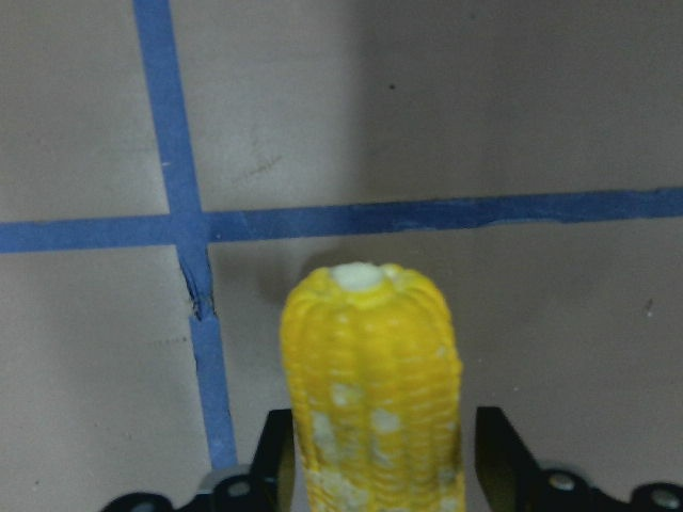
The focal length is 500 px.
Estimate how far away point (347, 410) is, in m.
0.13
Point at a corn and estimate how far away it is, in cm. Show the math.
Location: (374, 368)
Endpoints: (289, 389), (459, 386)
Size in the image = sqrt((459 - 289)^2 + (389 - 386)^2) = 170 px
Real size ≈ 4.7 cm
Distance from the camera = focal length * real size / size in the image = 500 * 4.7 / 170 = 13.8 cm
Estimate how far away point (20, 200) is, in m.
0.16
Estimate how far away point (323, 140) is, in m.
0.15
